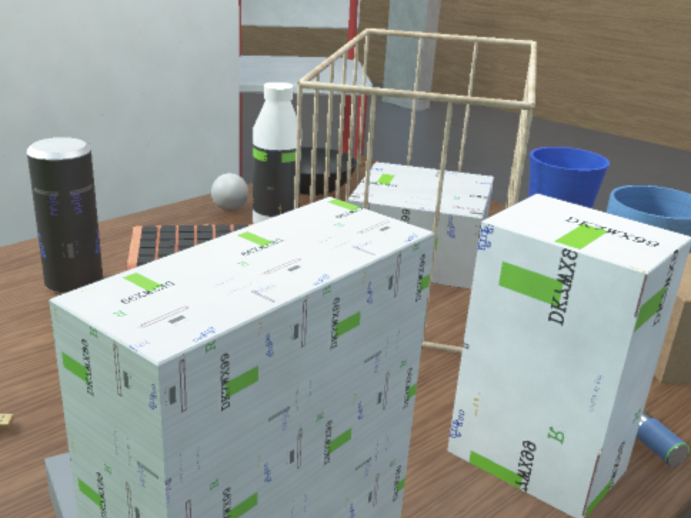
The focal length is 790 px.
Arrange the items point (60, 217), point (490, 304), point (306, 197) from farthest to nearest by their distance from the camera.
point (306, 197) > point (60, 217) > point (490, 304)

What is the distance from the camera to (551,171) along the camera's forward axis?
84.7 centimetres

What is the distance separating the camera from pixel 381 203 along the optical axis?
75.6 centimetres

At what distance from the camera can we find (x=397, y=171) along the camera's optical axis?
0.844 meters

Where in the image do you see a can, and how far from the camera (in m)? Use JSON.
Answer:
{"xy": [66, 213], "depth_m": 0.671}

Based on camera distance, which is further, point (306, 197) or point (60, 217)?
point (306, 197)

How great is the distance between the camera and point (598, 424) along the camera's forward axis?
45.6 cm

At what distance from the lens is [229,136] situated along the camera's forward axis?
1338 millimetres

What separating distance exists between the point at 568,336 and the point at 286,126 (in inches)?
18.21

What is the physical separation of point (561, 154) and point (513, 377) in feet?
1.598

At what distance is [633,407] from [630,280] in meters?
0.106

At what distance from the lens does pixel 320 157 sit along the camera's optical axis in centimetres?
103.4

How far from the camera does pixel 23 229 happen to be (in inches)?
44.28

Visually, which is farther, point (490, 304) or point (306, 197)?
point (306, 197)

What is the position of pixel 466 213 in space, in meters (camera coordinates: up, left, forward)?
(0.042, -0.111, 0.744)

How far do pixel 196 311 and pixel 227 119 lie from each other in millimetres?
1075

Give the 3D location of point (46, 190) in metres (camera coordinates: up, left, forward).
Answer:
(0.058, 0.253, 0.661)

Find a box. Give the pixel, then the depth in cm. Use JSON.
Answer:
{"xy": [563, 347], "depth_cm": 45.6}

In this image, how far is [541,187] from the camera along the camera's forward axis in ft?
2.834
